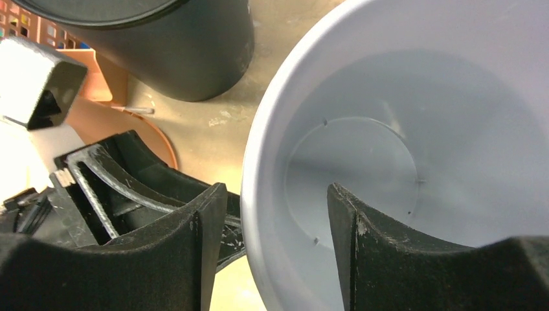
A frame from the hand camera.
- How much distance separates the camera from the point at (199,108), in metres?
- 0.49 metres
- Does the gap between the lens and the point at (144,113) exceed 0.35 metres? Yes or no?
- yes
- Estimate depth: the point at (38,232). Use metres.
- 0.16 metres
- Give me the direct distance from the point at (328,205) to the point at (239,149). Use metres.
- 0.35 metres
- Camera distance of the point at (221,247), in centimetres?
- 18 centimetres
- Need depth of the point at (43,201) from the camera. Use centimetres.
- 16 centimetres
